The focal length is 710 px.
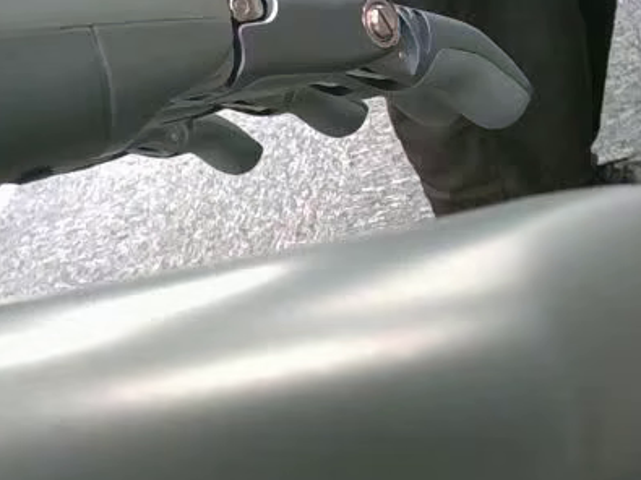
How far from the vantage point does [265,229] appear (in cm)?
78.4

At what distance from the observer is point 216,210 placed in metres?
0.84

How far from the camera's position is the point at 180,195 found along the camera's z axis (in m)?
0.88

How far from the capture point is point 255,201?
81.3 centimetres

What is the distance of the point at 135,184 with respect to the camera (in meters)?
0.94

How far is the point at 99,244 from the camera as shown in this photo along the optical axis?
0.91 metres
